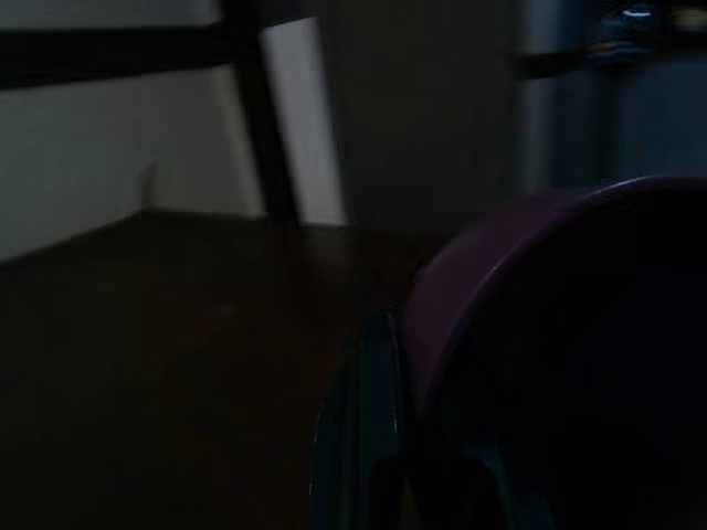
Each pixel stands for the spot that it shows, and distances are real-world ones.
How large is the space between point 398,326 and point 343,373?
0.02 m

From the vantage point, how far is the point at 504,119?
894mm

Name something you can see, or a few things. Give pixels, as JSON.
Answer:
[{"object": "cup", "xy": [554, 330]}]

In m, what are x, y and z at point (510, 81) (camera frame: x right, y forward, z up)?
(0.308, 0.868, 0.351)

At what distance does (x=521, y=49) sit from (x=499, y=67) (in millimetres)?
49

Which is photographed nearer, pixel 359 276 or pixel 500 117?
pixel 359 276

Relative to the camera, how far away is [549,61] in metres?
0.89

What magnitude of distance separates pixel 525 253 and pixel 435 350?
0.02 m

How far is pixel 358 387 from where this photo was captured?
0.07 meters

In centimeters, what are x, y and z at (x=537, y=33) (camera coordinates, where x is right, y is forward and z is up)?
(34.7, 83.6, 42.8)

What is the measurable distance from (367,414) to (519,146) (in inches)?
36.31

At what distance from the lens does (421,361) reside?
7.7 cm

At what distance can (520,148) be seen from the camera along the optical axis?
0.89 m

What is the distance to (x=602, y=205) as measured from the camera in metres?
0.07

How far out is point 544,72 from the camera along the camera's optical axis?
2.860ft

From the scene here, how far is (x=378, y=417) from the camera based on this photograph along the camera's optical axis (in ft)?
0.23
